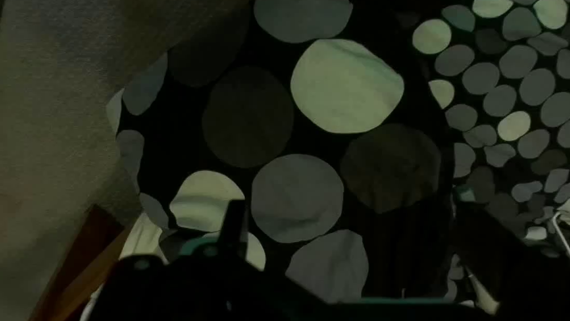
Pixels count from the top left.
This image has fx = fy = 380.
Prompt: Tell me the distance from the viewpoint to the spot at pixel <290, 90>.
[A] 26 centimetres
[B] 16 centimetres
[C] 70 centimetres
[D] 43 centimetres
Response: D

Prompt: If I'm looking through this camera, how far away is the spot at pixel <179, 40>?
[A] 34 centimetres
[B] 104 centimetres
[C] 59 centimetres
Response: B

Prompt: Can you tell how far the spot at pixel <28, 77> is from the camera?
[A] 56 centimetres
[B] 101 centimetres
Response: B

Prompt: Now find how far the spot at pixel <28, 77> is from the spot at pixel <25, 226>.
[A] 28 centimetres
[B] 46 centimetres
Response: B

